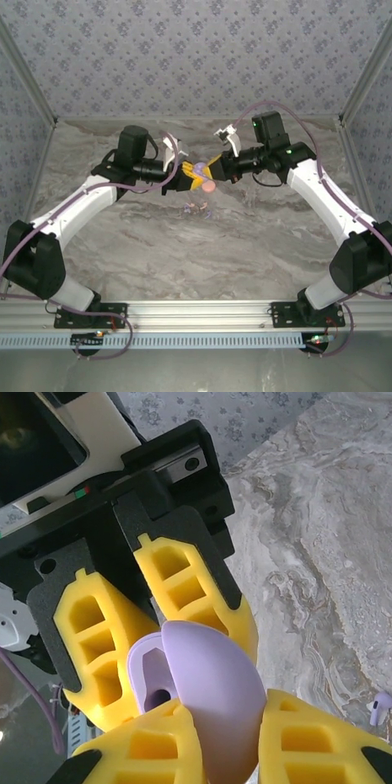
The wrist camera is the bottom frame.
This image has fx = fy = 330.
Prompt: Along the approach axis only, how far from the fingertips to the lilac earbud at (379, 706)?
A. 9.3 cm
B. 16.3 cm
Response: B

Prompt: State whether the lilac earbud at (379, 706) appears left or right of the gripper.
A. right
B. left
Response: A

